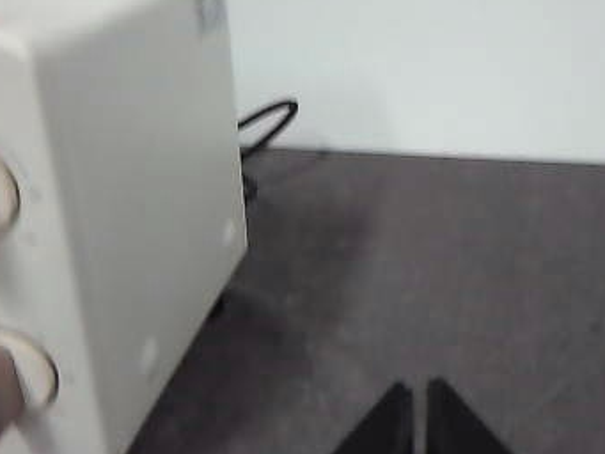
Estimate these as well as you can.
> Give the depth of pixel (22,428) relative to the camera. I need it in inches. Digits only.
12.8
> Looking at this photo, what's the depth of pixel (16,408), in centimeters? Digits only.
31.2
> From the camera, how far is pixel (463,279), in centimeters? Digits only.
51.6
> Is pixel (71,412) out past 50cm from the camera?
no
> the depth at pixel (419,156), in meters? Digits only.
0.722
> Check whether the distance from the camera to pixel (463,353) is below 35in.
yes
